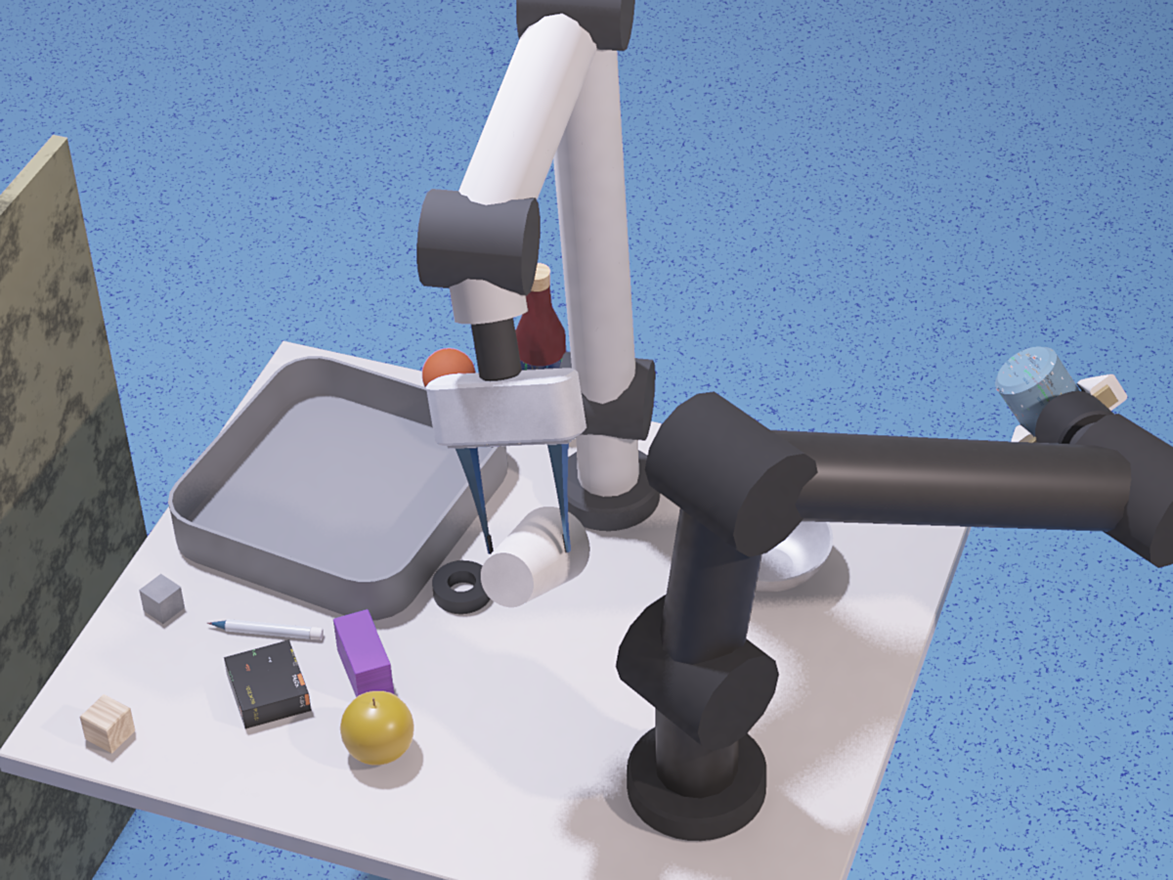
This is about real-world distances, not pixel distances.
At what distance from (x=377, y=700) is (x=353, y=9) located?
291.9 centimetres

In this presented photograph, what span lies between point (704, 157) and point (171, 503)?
2196mm

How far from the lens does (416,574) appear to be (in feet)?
9.185

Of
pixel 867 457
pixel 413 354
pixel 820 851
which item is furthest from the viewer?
pixel 413 354

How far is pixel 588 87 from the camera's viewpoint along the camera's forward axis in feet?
7.935

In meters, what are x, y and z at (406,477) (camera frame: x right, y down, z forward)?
(-0.211, 0.044, 2.958)

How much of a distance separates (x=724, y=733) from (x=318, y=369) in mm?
833

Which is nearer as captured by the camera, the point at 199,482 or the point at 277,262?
the point at 199,482

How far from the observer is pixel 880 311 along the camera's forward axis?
448.5cm

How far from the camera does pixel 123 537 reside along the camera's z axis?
345.3cm

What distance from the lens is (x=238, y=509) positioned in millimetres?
2925

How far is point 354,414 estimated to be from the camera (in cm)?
304.4

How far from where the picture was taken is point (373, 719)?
2.592 m

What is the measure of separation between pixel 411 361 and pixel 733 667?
2089mm

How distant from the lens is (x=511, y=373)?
7.751 feet

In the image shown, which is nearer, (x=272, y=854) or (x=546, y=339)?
(x=546, y=339)

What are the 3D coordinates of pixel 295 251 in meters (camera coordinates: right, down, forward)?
(-0.537, -0.348, 4.660)
